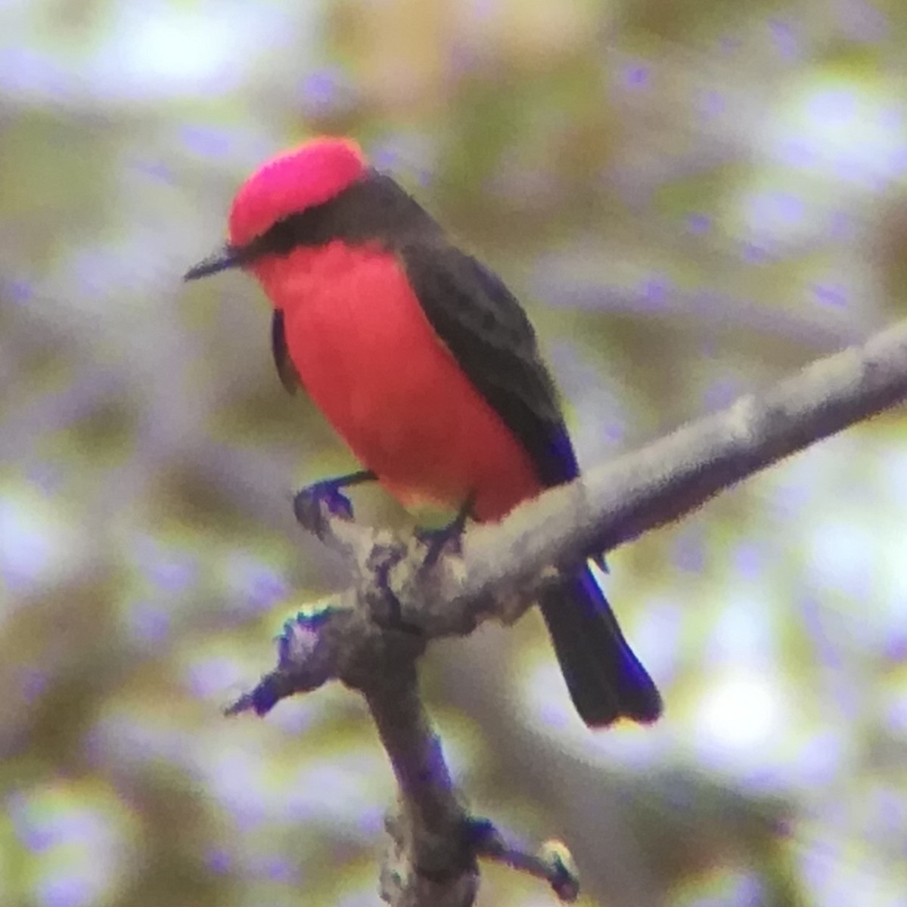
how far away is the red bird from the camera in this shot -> Roughly 38.8 cm.
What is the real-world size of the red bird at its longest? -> Roughly 14.0 cm.
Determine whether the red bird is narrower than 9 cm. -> Yes.
